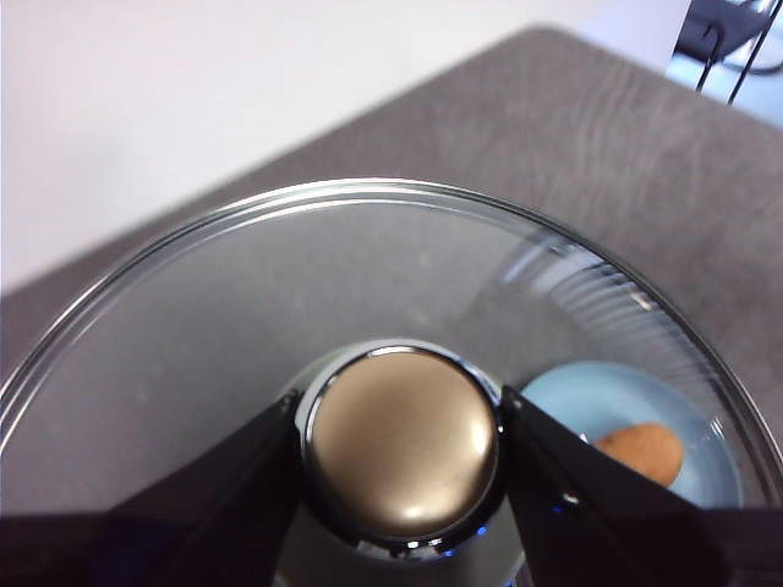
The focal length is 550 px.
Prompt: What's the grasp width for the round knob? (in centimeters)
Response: 3.9 cm

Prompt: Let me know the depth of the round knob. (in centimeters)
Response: 10.1 cm

